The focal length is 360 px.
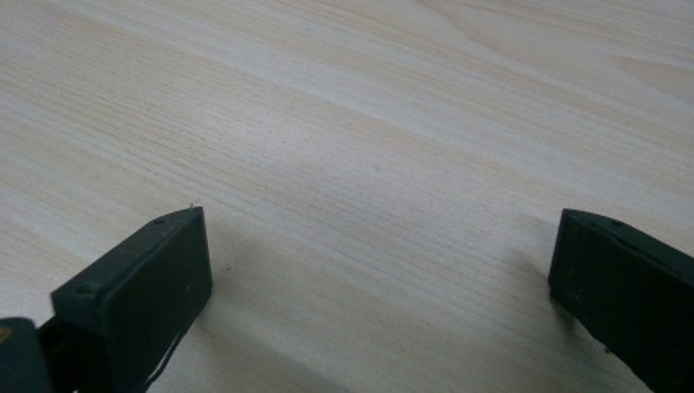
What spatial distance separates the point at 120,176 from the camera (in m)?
0.12

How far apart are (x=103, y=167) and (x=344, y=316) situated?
0.09 m

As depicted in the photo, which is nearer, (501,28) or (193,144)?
(193,144)

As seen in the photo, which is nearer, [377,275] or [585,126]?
[377,275]

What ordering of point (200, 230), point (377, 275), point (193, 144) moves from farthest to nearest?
1. point (193, 144)
2. point (377, 275)
3. point (200, 230)

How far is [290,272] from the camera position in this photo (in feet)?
0.33

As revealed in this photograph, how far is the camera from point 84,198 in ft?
0.36

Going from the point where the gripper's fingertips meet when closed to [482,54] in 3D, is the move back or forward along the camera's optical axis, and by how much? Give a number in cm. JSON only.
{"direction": "forward", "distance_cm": 2.5}

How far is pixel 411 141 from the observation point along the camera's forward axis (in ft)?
0.39

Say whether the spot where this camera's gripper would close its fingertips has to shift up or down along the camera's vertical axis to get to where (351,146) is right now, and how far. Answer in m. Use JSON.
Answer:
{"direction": "up", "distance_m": 0.023}

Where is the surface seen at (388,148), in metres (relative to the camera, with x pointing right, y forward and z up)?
(0.014, 0.119, 0.016)

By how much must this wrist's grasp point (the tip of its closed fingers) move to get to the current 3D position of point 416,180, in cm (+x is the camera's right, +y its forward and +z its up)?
(1.3, 0.1, 1.1)

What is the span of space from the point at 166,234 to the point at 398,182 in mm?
69

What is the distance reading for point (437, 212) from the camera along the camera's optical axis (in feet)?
0.35

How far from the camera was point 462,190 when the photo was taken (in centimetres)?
11.1

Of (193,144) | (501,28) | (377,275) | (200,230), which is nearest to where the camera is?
(200,230)

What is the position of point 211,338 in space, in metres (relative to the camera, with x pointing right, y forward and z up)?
(-0.035, 0.093, -0.037)

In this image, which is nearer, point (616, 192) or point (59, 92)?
point (616, 192)

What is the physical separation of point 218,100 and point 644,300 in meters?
0.13

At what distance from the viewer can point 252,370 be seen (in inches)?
3.51

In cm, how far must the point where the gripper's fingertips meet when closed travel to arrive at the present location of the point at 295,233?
2.5

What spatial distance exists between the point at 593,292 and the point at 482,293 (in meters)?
0.03

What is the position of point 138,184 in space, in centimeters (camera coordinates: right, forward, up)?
(-6.7, 11.3, 0.4)

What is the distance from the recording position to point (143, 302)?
60 millimetres

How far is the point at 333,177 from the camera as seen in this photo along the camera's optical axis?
0.11 metres

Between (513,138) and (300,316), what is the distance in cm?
9.0

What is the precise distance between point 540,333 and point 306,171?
0.265ft
